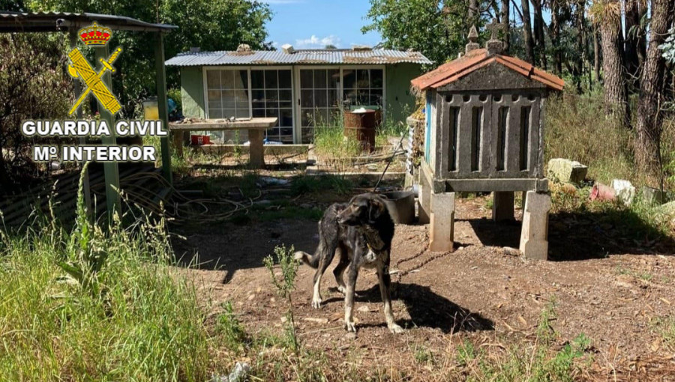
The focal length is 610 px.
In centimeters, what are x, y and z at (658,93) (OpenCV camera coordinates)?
(493, -150, 931)

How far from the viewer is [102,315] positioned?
3.93 m

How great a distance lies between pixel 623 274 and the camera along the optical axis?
5.68m

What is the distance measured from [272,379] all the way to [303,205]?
18.3ft

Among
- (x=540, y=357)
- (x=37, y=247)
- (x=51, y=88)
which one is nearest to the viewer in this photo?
(x=540, y=357)

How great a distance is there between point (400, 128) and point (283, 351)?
12.7 m

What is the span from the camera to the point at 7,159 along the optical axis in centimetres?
928

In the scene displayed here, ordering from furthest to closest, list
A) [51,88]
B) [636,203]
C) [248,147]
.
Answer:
[248,147], [51,88], [636,203]

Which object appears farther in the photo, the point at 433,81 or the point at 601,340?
the point at 433,81

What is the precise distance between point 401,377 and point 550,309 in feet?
4.35

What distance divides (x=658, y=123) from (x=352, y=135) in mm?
6282

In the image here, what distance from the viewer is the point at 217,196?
377 inches

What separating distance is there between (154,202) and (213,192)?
1598 millimetres

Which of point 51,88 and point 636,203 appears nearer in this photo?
point 636,203

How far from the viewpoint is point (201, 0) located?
1065 inches

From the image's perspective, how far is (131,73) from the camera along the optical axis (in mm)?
23641

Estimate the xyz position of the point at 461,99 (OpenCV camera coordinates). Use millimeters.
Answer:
(1228, -909, 6004)

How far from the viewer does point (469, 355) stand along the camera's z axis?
3902mm

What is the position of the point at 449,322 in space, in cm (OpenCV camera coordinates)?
(84, 99, 456)

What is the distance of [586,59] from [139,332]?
2336cm

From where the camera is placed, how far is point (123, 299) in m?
3.76

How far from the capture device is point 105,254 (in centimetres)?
433

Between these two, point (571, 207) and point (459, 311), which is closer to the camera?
point (459, 311)
